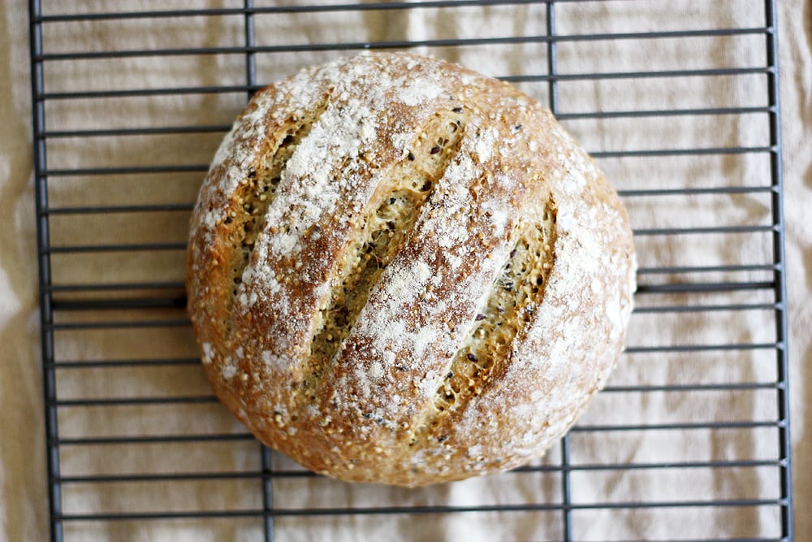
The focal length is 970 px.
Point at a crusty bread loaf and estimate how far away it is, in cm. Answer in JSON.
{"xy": [408, 271], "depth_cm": 45.8}
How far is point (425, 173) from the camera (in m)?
0.467
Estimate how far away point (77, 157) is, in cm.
55.7
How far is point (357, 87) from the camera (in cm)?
48.0
